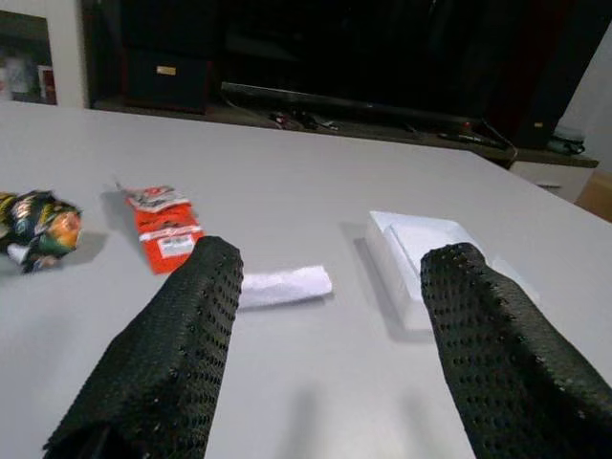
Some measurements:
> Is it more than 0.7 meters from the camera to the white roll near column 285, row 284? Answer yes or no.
no
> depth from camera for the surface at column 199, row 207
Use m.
roughly 0.396 meters
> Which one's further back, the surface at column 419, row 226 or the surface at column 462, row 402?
the surface at column 419, row 226
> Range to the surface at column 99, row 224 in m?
roughly 0.340 meters
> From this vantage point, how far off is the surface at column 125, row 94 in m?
roughly 1.006 meters
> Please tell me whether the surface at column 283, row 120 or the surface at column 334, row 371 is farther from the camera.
the surface at column 283, row 120
